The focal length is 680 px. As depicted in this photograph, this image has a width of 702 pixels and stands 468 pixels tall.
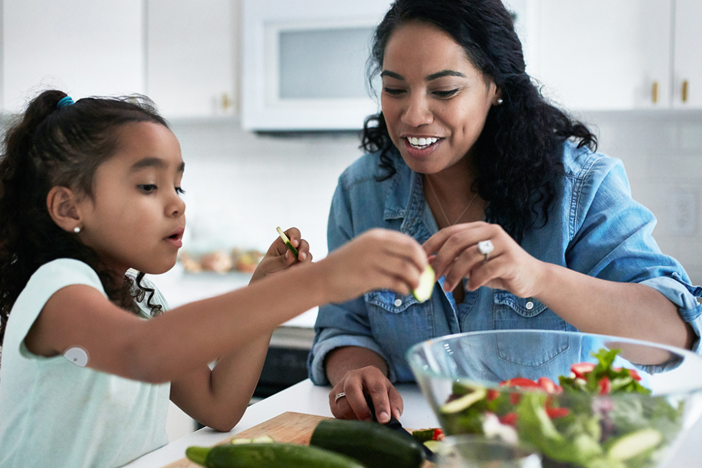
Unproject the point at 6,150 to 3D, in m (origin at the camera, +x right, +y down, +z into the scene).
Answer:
(-0.56, -0.14, 1.09)

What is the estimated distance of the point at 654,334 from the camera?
3.79 ft

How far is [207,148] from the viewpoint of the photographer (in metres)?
3.31

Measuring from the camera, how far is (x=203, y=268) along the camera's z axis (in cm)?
311

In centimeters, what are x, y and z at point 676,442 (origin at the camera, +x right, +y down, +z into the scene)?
(31, 20, 65)

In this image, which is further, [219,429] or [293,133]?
[293,133]

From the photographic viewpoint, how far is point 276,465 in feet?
2.46

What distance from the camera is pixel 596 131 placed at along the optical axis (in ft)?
9.19

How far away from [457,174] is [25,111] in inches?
33.7

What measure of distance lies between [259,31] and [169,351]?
2.23m

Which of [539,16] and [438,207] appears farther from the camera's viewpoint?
[539,16]

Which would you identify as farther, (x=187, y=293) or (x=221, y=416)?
(x=187, y=293)

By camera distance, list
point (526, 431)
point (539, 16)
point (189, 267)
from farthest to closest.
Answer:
point (189, 267) → point (539, 16) → point (526, 431)

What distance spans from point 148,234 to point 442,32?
2.13 ft

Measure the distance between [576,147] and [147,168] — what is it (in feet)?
2.87

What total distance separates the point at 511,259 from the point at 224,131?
2.52m

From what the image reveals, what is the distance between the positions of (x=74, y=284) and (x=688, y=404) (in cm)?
71

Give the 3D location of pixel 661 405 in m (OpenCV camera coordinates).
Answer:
(0.28, 0.16, 0.62)

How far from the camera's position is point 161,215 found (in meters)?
1.02

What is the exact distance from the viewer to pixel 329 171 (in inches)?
124

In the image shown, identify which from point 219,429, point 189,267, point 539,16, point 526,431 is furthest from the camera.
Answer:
point 189,267

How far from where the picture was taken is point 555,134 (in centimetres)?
142

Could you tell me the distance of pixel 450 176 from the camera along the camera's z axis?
4.85 feet
